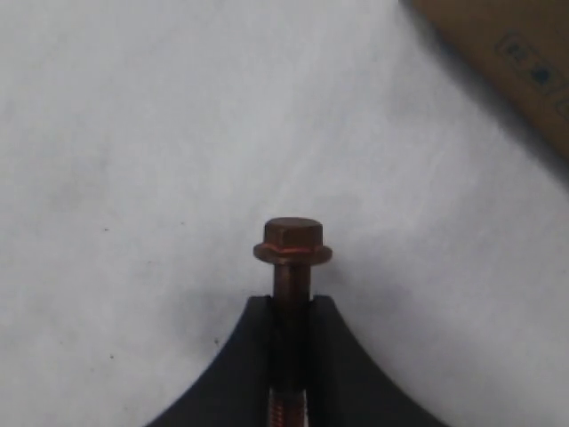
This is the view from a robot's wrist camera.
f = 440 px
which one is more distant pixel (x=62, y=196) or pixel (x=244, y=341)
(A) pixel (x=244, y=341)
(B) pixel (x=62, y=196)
B
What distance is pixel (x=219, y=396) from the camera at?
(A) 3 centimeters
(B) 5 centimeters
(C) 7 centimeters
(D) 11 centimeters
C
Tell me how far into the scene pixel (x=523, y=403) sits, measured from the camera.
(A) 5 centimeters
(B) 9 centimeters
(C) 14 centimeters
C
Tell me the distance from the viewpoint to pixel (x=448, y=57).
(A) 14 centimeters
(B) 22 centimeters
A
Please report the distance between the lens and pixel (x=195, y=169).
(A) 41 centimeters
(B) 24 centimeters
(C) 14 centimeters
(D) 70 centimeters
C
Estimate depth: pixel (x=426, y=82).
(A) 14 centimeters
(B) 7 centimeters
A
